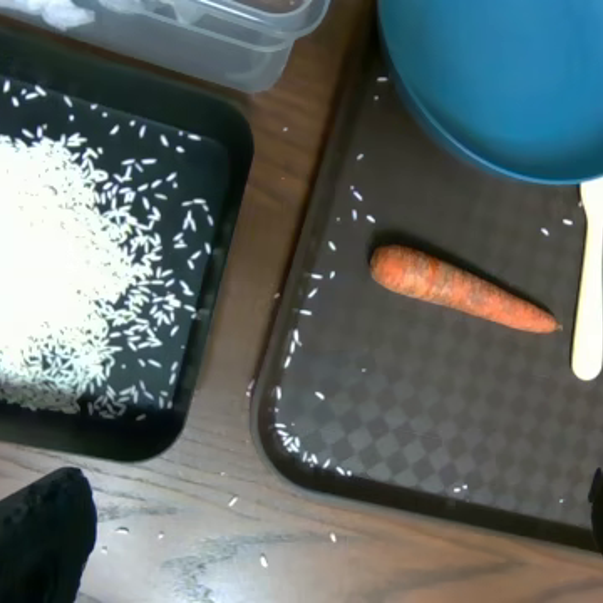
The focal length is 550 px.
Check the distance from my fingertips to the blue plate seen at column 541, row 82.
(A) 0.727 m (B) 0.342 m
B

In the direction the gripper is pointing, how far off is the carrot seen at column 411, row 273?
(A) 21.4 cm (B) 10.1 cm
A

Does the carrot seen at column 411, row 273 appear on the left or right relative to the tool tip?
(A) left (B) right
B

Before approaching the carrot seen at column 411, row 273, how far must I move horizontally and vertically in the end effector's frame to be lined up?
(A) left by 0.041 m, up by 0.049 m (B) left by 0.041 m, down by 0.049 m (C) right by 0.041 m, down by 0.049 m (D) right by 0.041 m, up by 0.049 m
C

